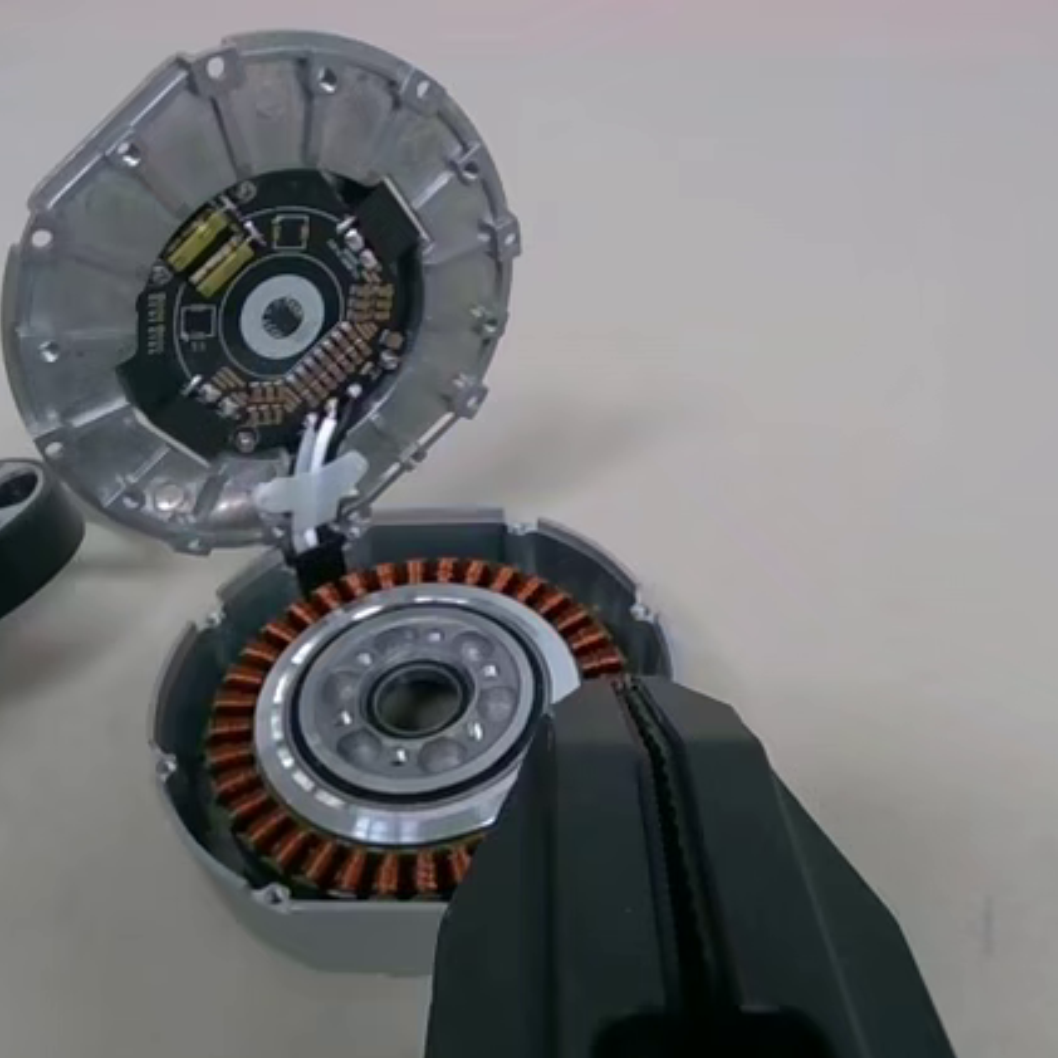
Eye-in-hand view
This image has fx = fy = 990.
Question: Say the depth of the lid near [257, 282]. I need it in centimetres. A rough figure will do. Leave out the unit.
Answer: 17

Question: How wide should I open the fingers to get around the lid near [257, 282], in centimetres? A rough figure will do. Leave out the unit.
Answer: 9

